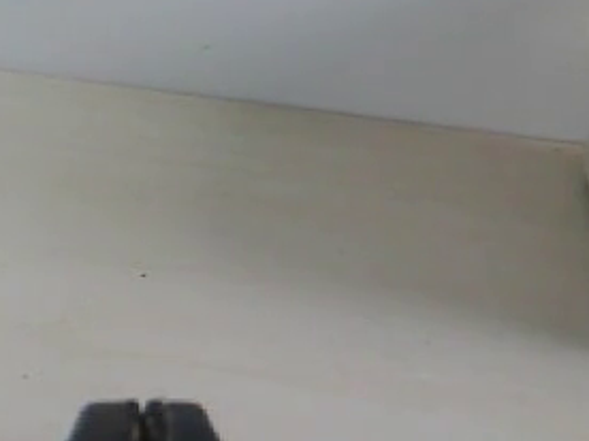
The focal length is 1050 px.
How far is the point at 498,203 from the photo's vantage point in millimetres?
604

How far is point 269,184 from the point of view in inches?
23.02

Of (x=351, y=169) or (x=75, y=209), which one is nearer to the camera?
(x=75, y=209)

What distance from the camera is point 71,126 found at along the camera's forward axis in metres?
0.61

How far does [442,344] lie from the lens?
1.580ft

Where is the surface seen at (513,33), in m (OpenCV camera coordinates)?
(0.129, -0.113, 0.654)

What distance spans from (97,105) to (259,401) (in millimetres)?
279

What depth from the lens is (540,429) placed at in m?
0.44

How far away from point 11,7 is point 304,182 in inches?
8.59

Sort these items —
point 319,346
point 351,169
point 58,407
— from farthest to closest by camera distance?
point 351,169, point 319,346, point 58,407

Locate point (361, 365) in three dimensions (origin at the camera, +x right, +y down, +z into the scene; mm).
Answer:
(28, 62, 458)

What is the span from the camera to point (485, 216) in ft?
1.94

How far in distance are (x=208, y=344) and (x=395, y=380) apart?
80 mm

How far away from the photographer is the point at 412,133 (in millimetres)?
669

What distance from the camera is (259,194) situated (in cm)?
57.3

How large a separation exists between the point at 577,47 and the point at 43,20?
32.4 cm

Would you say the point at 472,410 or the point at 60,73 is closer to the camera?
the point at 472,410

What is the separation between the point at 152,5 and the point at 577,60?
25.8cm

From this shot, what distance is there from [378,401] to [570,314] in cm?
12.7

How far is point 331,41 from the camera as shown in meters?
0.66

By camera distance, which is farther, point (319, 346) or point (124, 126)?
point (124, 126)

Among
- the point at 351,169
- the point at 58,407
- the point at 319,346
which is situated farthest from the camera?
the point at 351,169

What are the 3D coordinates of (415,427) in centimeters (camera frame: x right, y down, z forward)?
(4.7, 8.2, 43.0)
